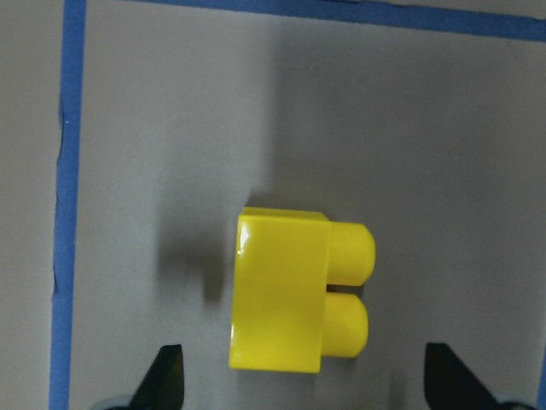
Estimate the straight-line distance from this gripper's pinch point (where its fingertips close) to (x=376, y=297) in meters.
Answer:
0.05

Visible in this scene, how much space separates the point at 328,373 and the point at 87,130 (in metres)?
0.16

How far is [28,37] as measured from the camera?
17.7 centimetres

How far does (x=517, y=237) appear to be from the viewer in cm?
18.8

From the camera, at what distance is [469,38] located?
0.18m

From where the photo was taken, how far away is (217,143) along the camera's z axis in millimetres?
183

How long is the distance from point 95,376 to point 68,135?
11.6 cm

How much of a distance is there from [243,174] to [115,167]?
0.195 ft

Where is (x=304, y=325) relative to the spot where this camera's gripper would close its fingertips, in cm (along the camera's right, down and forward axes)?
(-0.1, -0.9, 0.0)

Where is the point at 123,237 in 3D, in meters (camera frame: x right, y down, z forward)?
(-0.072, 0.015, 0.187)

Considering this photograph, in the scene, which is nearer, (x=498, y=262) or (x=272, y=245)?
(x=272, y=245)

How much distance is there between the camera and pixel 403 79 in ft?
0.59

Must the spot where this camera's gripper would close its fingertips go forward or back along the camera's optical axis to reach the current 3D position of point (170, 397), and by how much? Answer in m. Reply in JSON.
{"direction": "back", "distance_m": 0.032}

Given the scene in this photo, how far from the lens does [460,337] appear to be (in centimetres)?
19.3

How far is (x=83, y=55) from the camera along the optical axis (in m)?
0.18

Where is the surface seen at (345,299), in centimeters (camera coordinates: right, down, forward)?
(3.0, 4.0, 17.1)

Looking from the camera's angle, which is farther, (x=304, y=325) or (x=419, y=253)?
(x=419, y=253)

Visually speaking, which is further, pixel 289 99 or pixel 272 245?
pixel 289 99

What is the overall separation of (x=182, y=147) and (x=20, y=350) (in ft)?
0.41

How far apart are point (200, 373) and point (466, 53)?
195 millimetres

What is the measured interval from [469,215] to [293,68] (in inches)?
4.21

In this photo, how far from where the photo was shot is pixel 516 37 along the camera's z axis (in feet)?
0.58

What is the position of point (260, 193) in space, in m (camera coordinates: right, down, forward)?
(-0.007, -0.006, 0.186)

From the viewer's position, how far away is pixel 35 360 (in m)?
0.19

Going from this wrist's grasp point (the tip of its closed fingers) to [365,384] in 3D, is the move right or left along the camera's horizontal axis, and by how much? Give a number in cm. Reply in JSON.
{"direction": "right", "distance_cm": 3.2}
